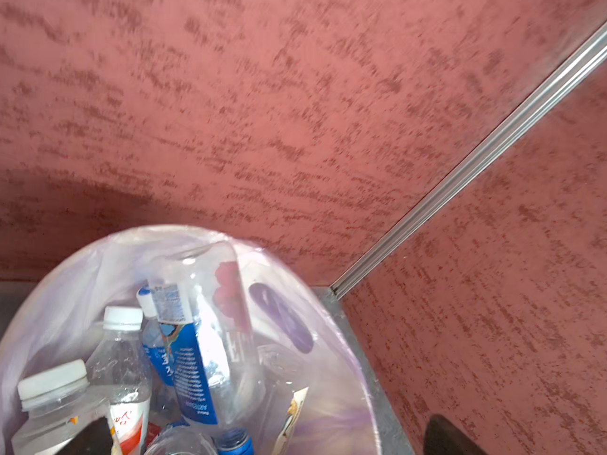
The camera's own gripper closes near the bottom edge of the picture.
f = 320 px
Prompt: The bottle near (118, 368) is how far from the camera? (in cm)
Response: ~27.8cm

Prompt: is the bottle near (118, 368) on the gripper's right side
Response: nope

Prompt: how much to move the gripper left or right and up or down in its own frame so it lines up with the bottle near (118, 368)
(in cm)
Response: 12.7cm left / 12.0cm down

